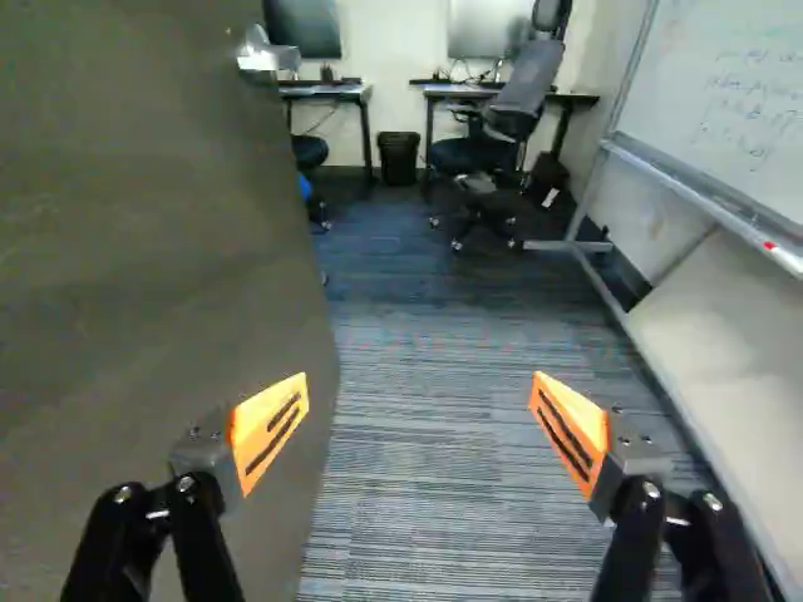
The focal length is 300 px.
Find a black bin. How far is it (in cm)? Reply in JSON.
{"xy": [397, 144], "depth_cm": 252.2}
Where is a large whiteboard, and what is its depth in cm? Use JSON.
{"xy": [715, 97], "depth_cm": 86.6}
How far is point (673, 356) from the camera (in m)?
1.152
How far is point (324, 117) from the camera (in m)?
2.623
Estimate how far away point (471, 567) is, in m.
0.765
